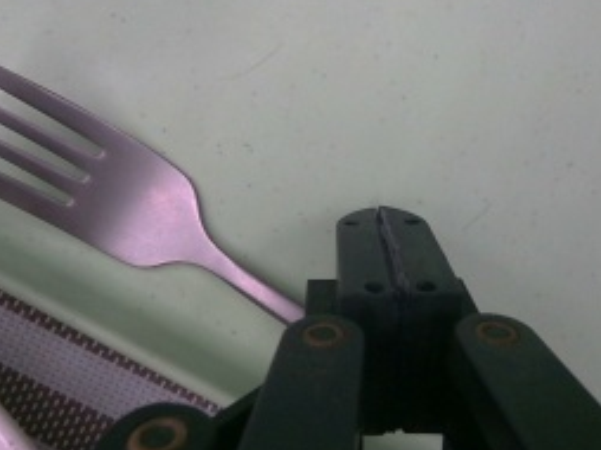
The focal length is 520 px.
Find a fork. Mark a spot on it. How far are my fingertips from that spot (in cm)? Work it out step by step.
Where the fingertips would meet: pixel (379, 249), depth ≈ 11.4 cm
Fork: pixel (121, 204), depth ≈ 10.8 cm
Forward = object depth - fingertip depth = 10.8 - 11.4 = -0.6 cm
Right of the fingertips ≈ -5.5 cm
Down from the fingertips ≈ -1.0 cm
Straight-line distance = √(forward² + right² + down²) = √((-0.6)² + (-5.5)² + (-1.0)²) = 5.6 cm
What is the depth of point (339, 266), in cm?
8.2
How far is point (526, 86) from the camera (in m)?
0.114
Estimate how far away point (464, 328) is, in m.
0.072
